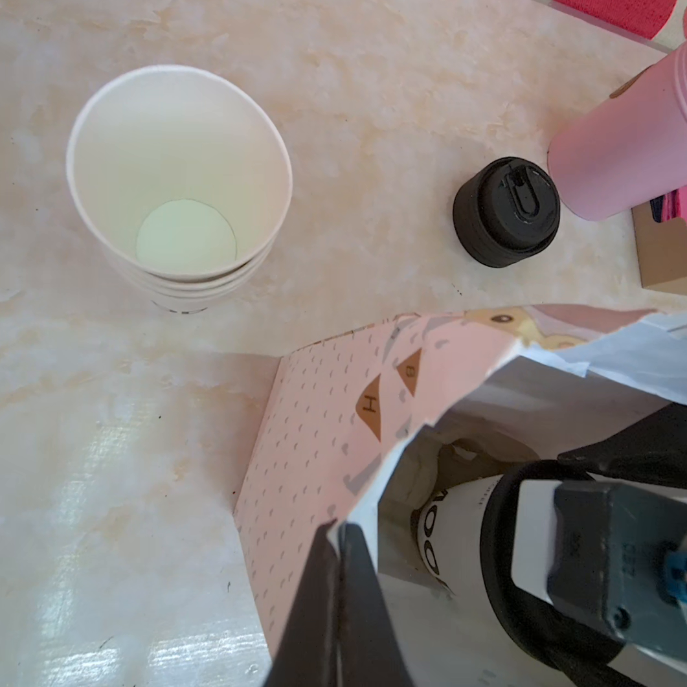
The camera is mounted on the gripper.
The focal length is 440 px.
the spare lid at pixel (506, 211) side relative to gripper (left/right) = right
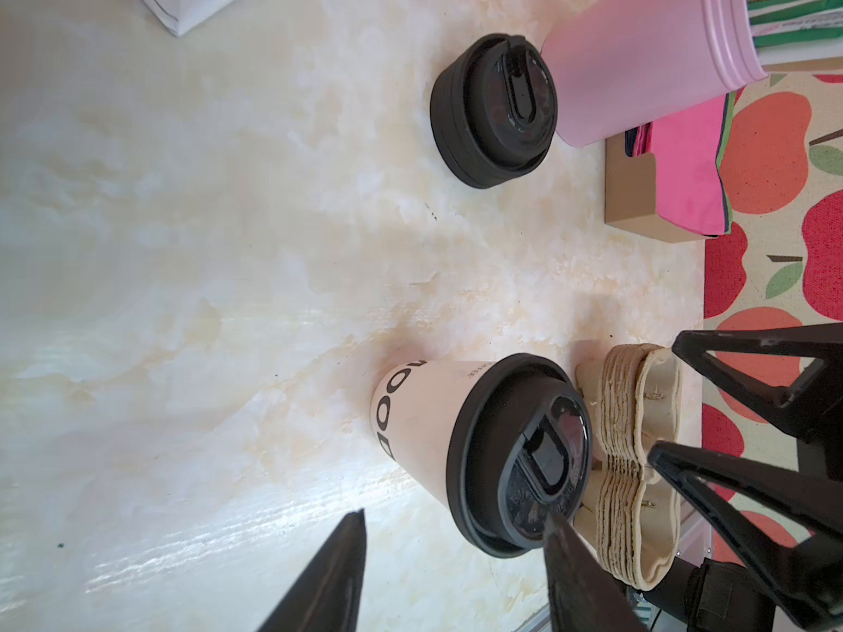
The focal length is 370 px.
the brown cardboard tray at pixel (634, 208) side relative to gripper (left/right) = right
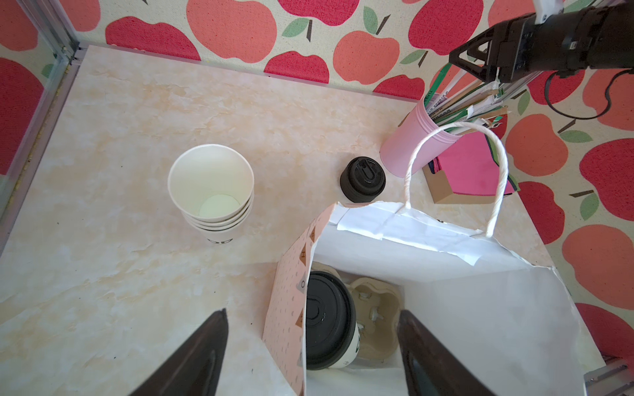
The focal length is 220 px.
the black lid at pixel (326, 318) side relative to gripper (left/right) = right
